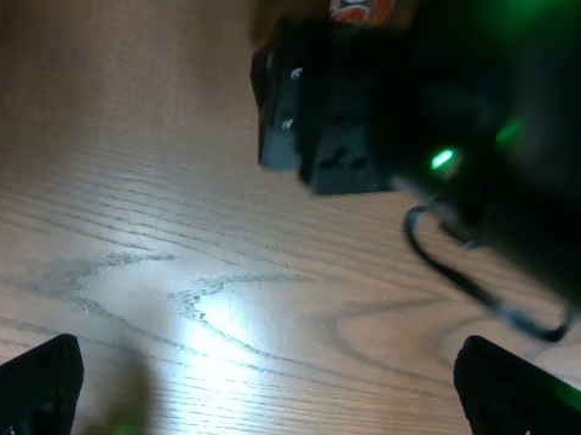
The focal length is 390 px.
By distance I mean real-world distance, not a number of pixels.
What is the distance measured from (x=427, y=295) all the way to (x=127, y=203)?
0.246m

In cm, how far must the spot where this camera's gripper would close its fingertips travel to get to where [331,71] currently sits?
10.3

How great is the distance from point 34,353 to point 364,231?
0.829 ft

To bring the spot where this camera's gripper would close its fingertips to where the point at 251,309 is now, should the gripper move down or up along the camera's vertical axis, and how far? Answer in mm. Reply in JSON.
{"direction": "down", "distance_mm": 37}

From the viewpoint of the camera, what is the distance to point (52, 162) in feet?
0.808

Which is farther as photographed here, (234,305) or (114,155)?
(234,305)

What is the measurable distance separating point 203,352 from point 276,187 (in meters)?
0.140

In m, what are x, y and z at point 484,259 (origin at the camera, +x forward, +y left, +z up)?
(0.333, -0.159, -0.034)

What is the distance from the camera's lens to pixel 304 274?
0.303 meters

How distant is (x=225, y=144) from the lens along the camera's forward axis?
0.267 m

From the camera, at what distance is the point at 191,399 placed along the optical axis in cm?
31.0

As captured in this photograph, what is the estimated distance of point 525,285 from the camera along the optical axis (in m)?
0.348

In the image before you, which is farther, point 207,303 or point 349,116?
point 207,303

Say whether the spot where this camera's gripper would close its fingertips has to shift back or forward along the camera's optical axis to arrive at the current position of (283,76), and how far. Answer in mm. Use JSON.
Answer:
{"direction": "forward", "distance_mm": 57}

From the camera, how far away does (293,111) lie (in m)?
0.159

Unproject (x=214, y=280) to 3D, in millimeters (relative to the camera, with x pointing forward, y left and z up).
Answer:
(289, 57, -47)

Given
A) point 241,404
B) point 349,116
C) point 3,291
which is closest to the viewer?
point 349,116

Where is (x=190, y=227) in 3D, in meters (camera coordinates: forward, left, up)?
(0.276, 0.071, -0.007)

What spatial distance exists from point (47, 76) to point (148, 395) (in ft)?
0.792

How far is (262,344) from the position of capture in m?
0.311

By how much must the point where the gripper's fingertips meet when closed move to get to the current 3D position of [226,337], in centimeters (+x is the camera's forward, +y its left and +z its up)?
(20.8, 4.3, -6.0)

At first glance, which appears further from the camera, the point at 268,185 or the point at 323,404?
the point at 323,404

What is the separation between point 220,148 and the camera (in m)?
0.267

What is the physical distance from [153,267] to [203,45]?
0.156m

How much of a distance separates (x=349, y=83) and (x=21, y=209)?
230 millimetres

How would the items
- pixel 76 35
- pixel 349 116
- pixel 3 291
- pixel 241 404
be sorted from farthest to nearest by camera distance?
1. pixel 241 404
2. pixel 3 291
3. pixel 76 35
4. pixel 349 116

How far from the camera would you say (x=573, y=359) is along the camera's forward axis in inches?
14.90
